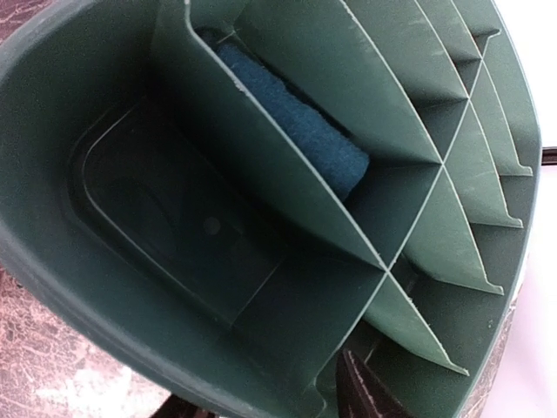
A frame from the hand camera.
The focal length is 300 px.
- deeper object, the surface at (314, 306) vs the surface at (457, 303): the surface at (457, 303)
- the surface at (435, 143) / the surface at (455, 245) distance: 6.6 cm
- range the surface at (457, 111) to the surface at (356, 340): 15.5 cm
- the surface at (457, 111) camera depth: 13.6 cm
- farther item, the surface at (356, 340) vs the surface at (140, 392): the surface at (356, 340)
